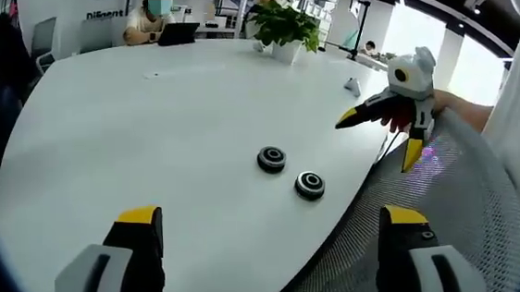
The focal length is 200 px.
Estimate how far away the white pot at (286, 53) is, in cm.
102.3
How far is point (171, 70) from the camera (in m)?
0.554
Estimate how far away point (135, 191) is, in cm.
18.8
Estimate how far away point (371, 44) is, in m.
4.452
